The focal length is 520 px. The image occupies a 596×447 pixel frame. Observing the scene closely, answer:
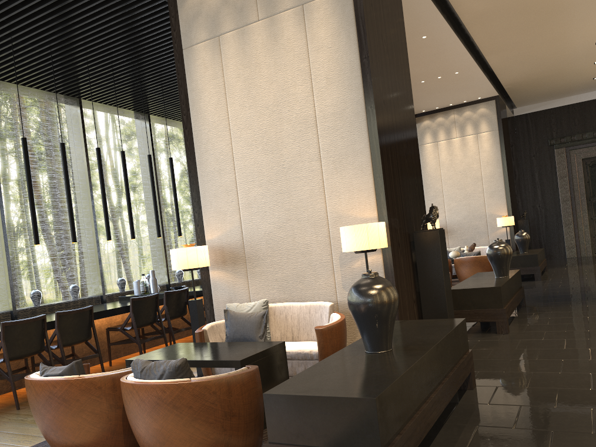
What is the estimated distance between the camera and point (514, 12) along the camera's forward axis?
8215mm

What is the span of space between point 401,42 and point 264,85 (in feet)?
5.10

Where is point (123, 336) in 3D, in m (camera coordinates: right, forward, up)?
(-2.37, 6.97, -1.53)

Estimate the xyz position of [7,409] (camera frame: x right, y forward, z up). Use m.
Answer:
(-2.73, 4.79, -1.75)

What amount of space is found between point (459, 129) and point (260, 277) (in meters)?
9.31

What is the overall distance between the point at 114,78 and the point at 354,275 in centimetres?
508

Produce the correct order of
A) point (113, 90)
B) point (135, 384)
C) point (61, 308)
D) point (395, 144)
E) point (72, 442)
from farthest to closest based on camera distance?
point (113, 90) > point (61, 308) > point (395, 144) > point (72, 442) > point (135, 384)

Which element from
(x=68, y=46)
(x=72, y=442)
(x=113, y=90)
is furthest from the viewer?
(x=113, y=90)

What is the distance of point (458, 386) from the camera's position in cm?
338

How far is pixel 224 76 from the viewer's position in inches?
209

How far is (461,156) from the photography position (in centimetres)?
1287

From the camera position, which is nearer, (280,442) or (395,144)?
(280,442)

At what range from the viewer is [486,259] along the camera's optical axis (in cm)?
1034

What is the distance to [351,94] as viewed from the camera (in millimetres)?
4648

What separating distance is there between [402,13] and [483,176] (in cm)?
783

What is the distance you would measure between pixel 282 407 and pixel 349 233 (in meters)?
1.99

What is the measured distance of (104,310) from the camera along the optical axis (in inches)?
251

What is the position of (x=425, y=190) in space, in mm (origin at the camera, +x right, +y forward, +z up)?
(3234, 13306, 838)

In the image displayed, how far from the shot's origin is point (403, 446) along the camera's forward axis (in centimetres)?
235

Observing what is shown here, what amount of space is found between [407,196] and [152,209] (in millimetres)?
5823

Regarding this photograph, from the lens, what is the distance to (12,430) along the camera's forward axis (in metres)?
4.09

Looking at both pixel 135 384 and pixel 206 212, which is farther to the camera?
pixel 206 212

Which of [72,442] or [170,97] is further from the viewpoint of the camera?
[170,97]
